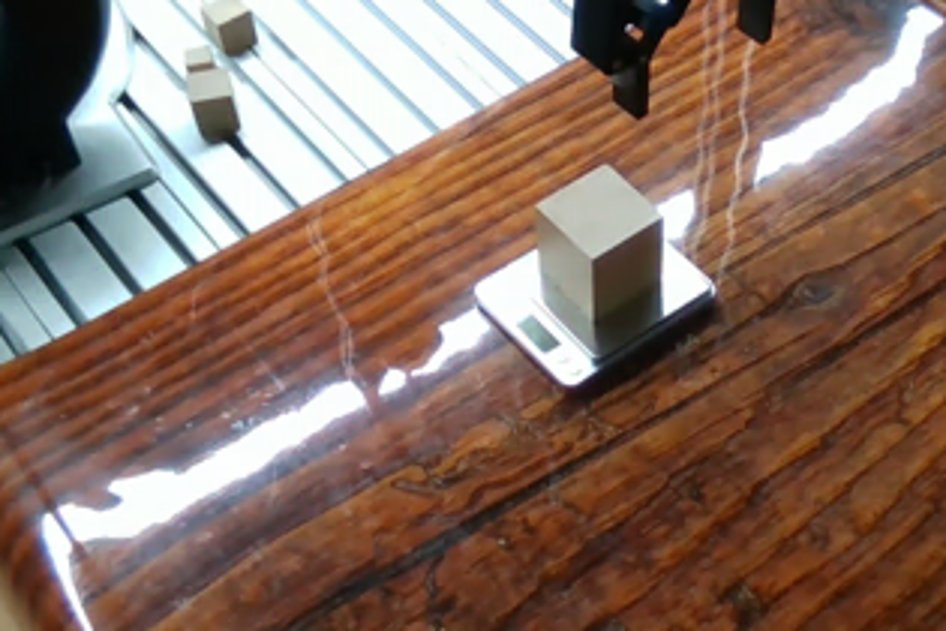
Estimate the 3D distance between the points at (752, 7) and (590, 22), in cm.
11.6
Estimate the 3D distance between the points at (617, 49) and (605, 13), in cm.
2.3
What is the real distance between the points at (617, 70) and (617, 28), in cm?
4.3
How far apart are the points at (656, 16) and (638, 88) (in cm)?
4.4
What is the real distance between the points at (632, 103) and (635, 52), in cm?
3.9
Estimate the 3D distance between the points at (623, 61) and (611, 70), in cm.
1.5
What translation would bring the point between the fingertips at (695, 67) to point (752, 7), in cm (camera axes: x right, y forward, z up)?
3.1, 0.7, 3.4
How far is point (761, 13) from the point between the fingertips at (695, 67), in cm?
4.6
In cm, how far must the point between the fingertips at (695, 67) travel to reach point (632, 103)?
5.0
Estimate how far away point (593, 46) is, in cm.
66.9
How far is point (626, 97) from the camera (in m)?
0.70
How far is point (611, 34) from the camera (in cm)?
65.7
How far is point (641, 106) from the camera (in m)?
0.71
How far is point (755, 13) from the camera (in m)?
0.75
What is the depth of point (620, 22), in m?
0.66
